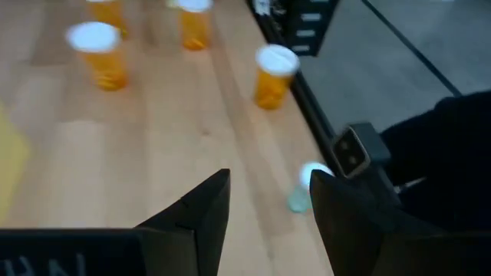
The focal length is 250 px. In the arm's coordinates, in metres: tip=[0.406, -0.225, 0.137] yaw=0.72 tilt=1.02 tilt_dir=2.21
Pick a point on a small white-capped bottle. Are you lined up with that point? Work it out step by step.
Small white-capped bottle: pixel (299, 198)
Going straight down, the gripper lands at: (238, 259)
Gap right in the picture ≈ 0.052 m
Gap up in the picture ≈ 0.047 m
Picture right, in the arm's axes = (cos(yaw), sin(yaw)) = (cos(0.72), sin(0.72)) = (0.752, 0.659)
Picture up, in the arm's axes = (-sin(yaw), cos(yaw)) = (-0.659, 0.752)
Move = gap right * picture right + gap up * picture up = 0.052 * (0.752, 0.659) + 0.047 * (-0.659, 0.752) = (0.008, 0.070) m
Goal = tip + move = (0.406, -0.225) + (0.008, 0.070) = (0.414, -0.155) m
Length of the move = sqrt(0.008^2 + 0.070^2) = 0.070 m
Lined up (within 0.02 m)? 0.070 >= 0.02, so no
